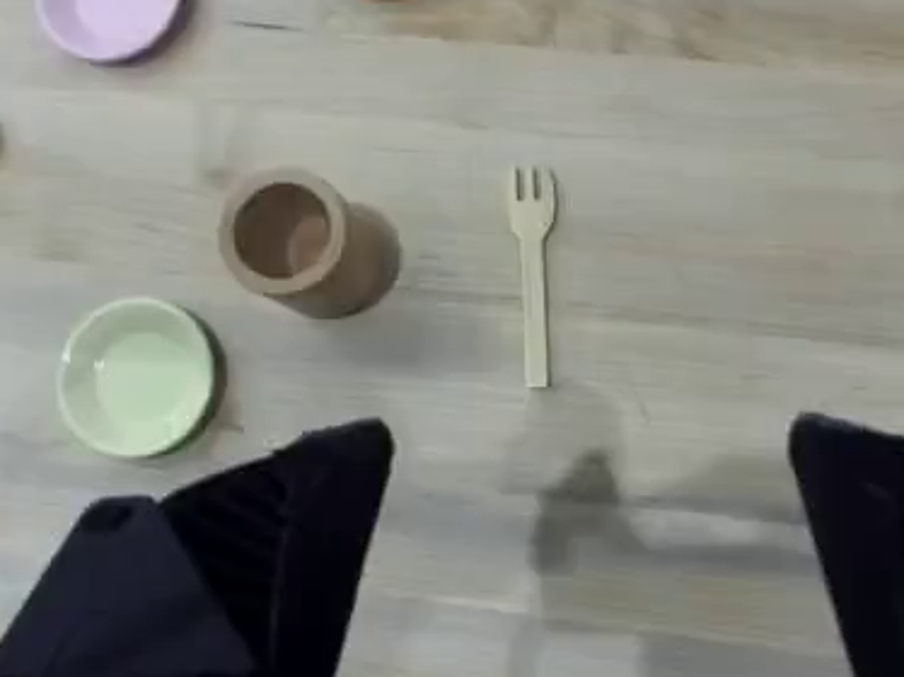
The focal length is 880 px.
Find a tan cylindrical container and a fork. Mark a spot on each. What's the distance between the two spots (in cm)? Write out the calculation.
Tan cylindrical container: at (269, 230), depth ≈ 41.5 cm
Fork: at (532, 182), depth ≈ 44.1 cm
Offset in the image plane ≈ 12.5 cm
Depth offset = 44.1 − 41.5 = 2.6 cm
Straight-line distance = √(offset in the image plane² + depth offset²) = √(12.5² + 2.6²) = 12.8 cm
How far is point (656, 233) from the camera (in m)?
0.436
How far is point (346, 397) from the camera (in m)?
0.436
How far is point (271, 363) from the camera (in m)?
0.441
